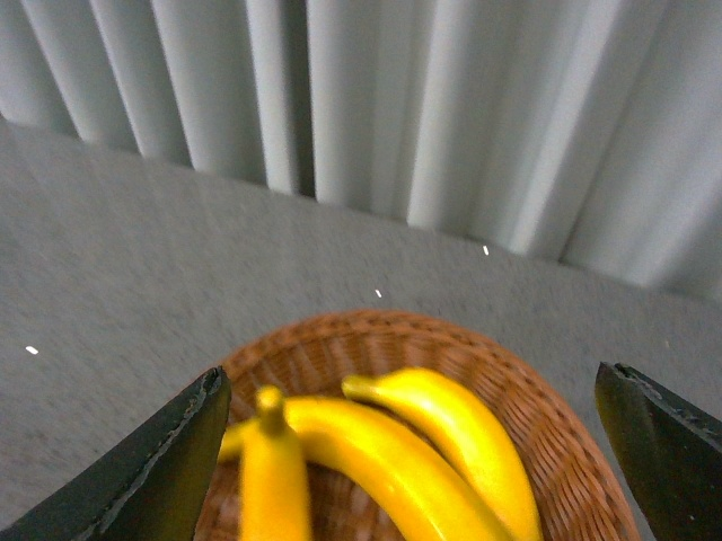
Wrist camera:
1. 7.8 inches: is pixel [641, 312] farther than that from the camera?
yes
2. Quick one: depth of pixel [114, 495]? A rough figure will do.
about 6 centimeters
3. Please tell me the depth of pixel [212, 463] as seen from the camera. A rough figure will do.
about 9 centimeters
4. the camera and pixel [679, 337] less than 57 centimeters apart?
yes
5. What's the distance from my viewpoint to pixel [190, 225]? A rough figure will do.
about 48 centimeters
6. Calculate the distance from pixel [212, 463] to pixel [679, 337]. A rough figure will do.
about 44 centimeters
